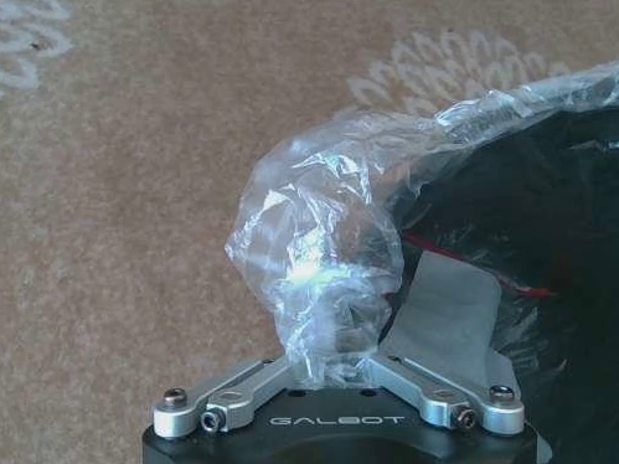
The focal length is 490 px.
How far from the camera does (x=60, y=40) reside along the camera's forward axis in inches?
20.50

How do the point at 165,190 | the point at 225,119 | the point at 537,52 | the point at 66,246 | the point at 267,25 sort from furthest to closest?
the point at 537,52
the point at 267,25
the point at 225,119
the point at 165,190
the point at 66,246

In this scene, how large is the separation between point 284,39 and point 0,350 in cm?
45.5

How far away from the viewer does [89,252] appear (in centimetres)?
43.9

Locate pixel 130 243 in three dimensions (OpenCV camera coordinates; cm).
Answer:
(-16.7, 1.1, 45.2)

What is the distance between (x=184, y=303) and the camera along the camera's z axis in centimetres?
44.2

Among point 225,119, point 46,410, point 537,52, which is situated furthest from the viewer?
point 537,52

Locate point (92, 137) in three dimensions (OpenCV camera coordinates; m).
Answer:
(-0.219, -0.096, 0.485)

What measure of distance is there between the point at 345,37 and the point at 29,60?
0.370 meters

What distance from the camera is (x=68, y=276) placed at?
16.76 inches

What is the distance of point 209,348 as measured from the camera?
432 millimetres

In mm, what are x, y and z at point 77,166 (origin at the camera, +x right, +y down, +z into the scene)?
(-226, -63, 469)

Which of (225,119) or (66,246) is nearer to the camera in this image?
(66,246)

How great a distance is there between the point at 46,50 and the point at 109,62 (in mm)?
65

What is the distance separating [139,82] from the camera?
1.722ft

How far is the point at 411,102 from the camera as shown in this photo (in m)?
0.614

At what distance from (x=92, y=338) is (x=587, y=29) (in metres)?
0.816

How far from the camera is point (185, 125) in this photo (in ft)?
1.698

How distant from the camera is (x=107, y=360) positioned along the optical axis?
0.406m

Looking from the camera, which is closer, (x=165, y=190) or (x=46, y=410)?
(x=46, y=410)

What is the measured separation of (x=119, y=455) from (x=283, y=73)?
43.4 cm

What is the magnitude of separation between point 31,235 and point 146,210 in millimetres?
103

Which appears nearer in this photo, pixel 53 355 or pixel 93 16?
pixel 53 355
